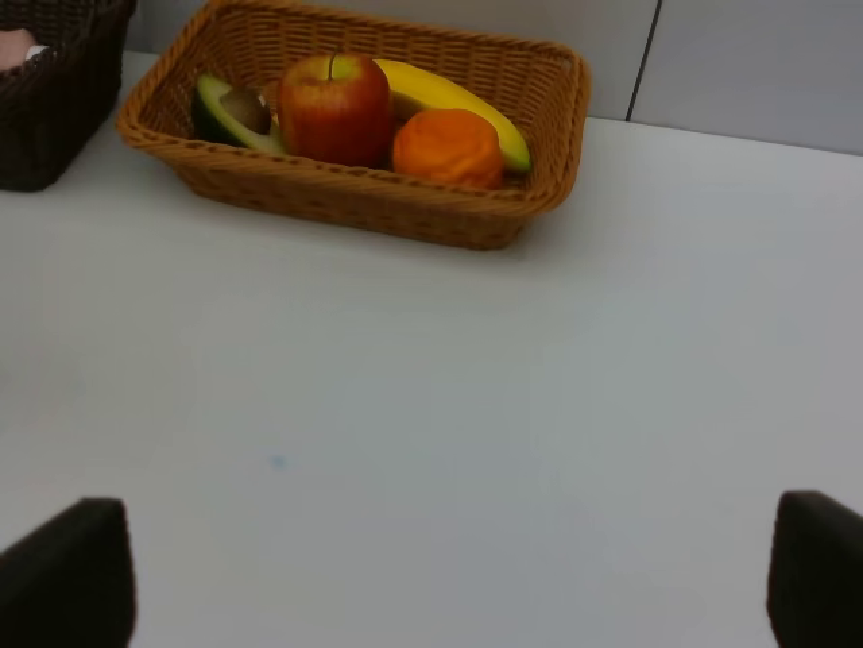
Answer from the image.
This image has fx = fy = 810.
Edge to edge, the orange spans 7 cm.
Measured from the camera, the farther of the dark basket at (58,97) and the tan basket at (244,41) is the tan basket.
